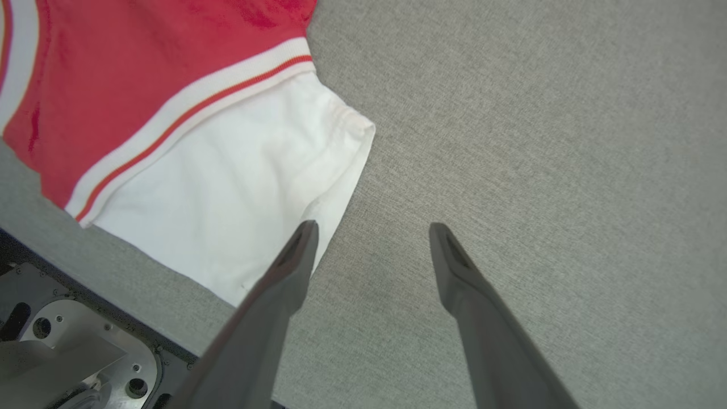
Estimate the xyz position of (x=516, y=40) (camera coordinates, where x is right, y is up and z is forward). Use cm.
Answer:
(9.7, 10.4, 17.1)

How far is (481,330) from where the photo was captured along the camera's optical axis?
0.07 meters

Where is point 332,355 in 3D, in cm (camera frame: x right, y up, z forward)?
(-1.8, -9.3, 17.0)

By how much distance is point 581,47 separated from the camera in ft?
0.58

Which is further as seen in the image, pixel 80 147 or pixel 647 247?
pixel 647 247

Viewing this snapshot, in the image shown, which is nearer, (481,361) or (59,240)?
(481,361)

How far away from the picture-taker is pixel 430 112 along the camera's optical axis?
164 millimetres

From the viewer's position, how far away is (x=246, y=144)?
0.15 meters

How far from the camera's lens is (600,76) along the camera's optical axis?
0.584 feet

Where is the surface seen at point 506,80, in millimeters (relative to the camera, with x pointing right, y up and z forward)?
(89, 76, 169)

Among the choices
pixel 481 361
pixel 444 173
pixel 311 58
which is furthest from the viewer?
pixel 444 173

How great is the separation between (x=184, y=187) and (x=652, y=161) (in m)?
0.30

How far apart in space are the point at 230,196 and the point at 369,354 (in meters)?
0.12

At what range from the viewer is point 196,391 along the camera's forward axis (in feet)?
0.17

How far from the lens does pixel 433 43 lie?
16.4cm

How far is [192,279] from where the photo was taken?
0.543 feet

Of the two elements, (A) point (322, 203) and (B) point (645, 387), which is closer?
(A) point (322, 203)

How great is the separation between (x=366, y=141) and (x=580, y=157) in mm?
139

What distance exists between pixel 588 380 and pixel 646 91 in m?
0.20

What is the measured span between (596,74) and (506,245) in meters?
0.13

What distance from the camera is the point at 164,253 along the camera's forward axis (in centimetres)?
15.8

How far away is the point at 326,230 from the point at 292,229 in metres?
0.02

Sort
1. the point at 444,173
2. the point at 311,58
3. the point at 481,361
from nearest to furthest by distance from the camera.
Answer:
the point at 481,361 → the point at 311,58 → the point at 444,173
